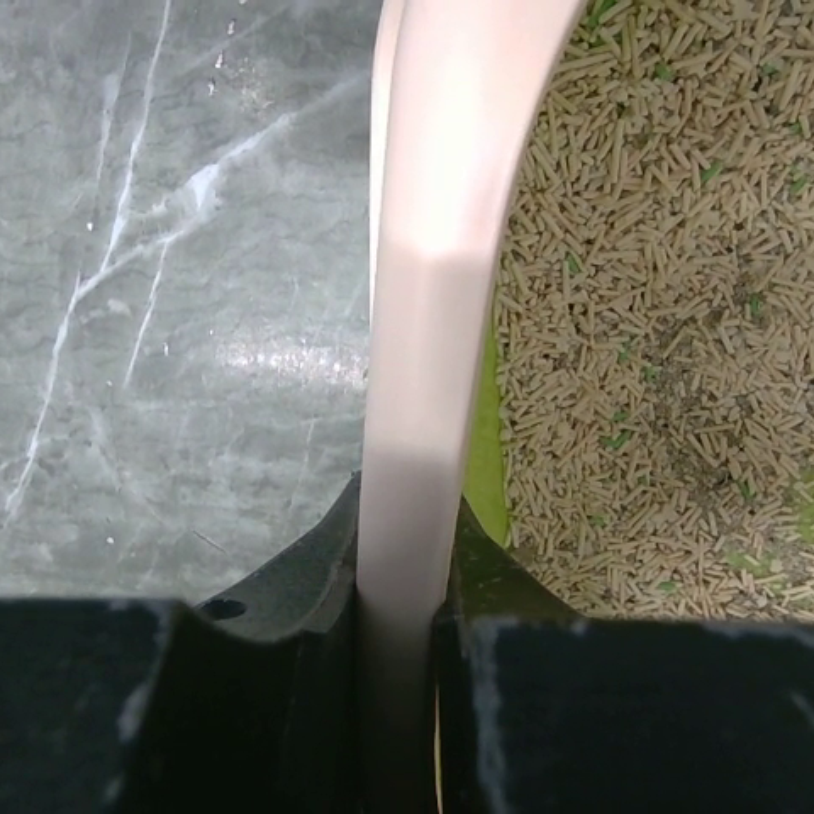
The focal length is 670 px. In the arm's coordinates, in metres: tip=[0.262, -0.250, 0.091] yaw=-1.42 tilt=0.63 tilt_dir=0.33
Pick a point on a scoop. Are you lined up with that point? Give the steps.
Scoop: pixel (462, 66)
Where the gripper would land if it went straight down: (458, 402)
Gap right in the image ≈ 0.018 m
Gap up in the image ≈ 0.070 m
Image right, in the arm's axes = (cos(yaw), sin(yaw)) = (cos(-1.42), sin(-1.42)) = (0.150, -0.989)
Image up, in the arm's axes = (-sin(yaw), cos(yaw)) = (0.989, 0.150)
Move = gap right · image right + gap up · image up = 0.018 · (0.150, -0.989) + 0.070 · (0.989, 0.150) = (0.072, -0.007) m
Target = tip + move = (0.262, -0.250) + (0.072, -0.007) = (0.334, -0.257) m
Distance to move = √(0.072² + (-0.007)²) = 0.072 m
Lined up (within 0.02 m)? 0.072 ≥ 0.02, so no
